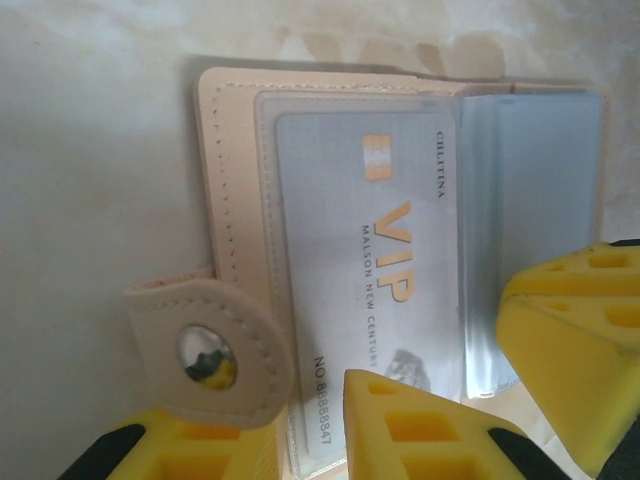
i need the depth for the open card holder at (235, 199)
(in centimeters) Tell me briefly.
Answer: Estimated at 8.8 cm.
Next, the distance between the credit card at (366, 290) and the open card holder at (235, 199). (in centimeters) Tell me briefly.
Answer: I'd say 4.0 cm.
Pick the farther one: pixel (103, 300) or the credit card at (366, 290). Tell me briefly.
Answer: The credit card at (366, 290) is farther.
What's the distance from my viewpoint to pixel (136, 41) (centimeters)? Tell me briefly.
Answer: Pixel (136, 41) sits about 7.5 cm away.
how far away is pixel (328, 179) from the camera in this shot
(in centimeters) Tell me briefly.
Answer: Close to 9.6 cm.
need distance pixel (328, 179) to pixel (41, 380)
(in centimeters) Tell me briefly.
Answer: 7.2 cm or so.
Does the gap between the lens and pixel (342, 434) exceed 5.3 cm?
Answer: Yes
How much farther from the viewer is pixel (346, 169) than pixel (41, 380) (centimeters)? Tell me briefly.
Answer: Around 2.6 cm deeper.
